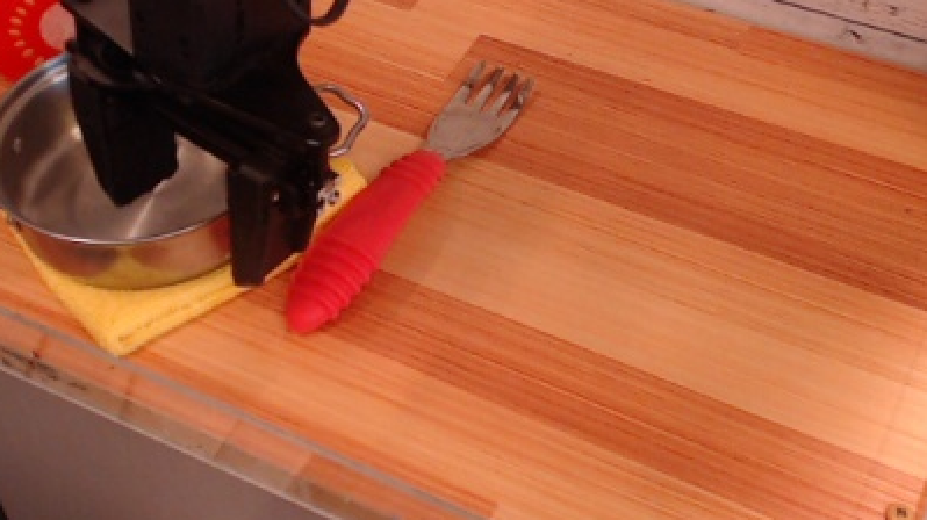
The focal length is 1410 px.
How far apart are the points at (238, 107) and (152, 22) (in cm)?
3.3
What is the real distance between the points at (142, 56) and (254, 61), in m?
0.031
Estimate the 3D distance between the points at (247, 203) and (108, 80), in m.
0.061
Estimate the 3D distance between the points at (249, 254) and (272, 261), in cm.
1.7
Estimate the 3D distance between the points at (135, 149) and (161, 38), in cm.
6.7
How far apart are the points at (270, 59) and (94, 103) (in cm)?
5.8
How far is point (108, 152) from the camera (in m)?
0.427
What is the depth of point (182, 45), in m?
0.377
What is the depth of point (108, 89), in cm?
41.4
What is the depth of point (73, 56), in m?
0.415
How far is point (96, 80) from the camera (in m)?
0.413
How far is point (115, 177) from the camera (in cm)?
43.6
